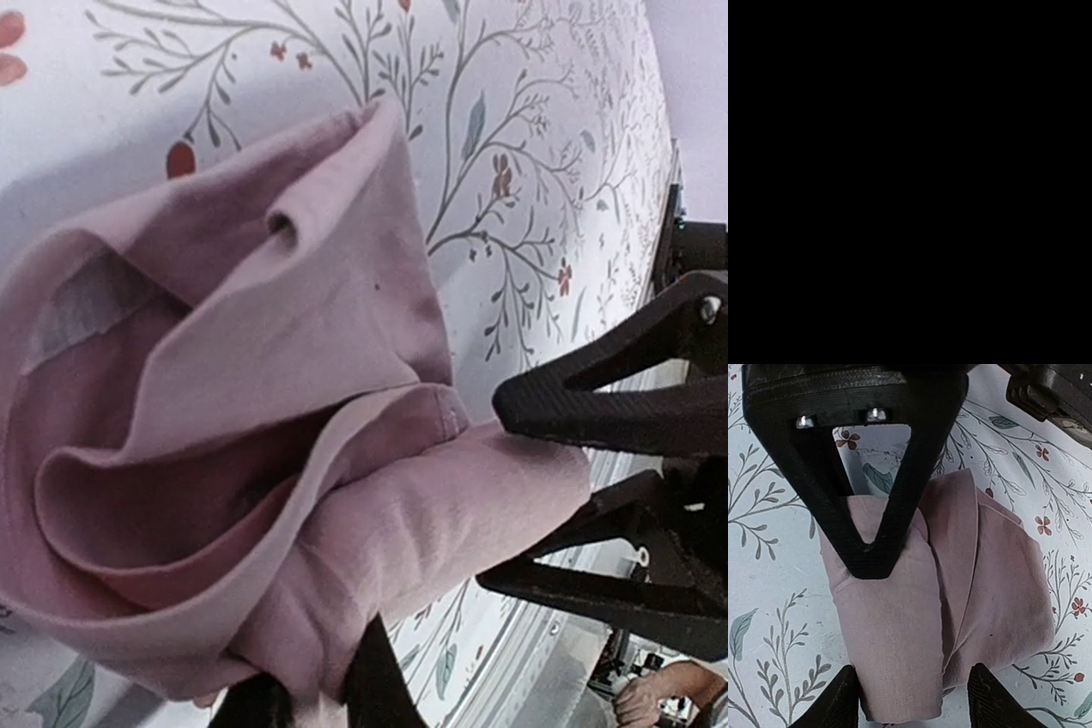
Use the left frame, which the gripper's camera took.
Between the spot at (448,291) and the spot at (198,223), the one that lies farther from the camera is the spot at (448,291).
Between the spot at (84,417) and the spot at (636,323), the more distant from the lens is the spot at (636,323).
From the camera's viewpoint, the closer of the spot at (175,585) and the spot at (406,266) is the spot at (175,585).
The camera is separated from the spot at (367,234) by 9.4 centimeters.
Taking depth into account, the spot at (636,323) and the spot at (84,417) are 11.7 centimeters apart.
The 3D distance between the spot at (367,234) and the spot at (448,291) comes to 5.0 centimeters.
